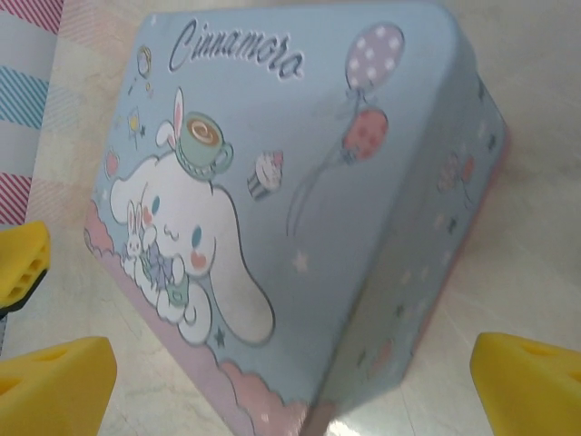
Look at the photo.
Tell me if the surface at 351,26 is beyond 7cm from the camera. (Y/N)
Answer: Y.
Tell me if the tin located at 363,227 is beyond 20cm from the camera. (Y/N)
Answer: N.
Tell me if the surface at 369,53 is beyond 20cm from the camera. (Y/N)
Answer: N.
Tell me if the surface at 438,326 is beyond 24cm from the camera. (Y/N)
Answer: N.
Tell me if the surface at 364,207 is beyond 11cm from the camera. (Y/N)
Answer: N.
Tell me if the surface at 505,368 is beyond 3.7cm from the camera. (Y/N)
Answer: Y.
